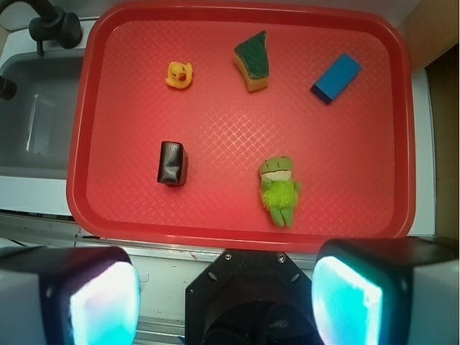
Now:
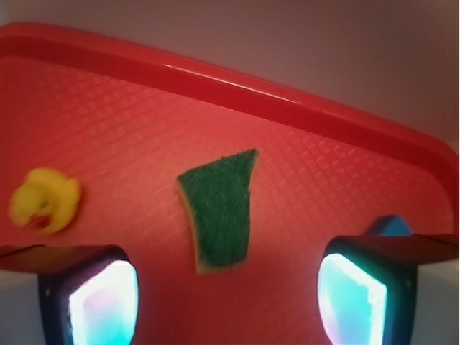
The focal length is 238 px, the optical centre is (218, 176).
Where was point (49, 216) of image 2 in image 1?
[186, 75]
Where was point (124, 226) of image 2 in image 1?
[213, 81]
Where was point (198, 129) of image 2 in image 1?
[236, 35]
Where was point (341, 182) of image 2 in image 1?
[314, 45]
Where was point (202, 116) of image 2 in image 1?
[237, 29]
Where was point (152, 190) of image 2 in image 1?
[222, 65]
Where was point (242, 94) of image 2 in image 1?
[255, 13]
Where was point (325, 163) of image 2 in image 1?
[304, 38]
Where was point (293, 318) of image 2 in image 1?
[298, 108]
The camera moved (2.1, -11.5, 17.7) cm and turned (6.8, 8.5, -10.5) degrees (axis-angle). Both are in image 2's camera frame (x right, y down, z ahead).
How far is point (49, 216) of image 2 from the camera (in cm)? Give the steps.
Match in image 1: (186, 75)
Lens distortion: too large to triangulate
Depth ≈ 11.1 cm
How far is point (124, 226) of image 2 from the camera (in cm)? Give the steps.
Match in image 1: (213, 81)
Lens distortion: small
With the camera's turn undone = (213, 81) rotated by (-6.8, -8.5, 10.5) degrees = (193, 109)
Shift in y = 109 − 226 = -117 px
Pixels from centre = 109 − 176 = -67 px
Depth = (focal length × move down − pixels from centre × move ahead) ÷ shift = (238 × (-11.5) − (-67) × 17.7) ÷ (-117) = (-2737 − (-1185.9)) ÷ (-117) = -1551.1 ÷ (-117) = 13.3 cm
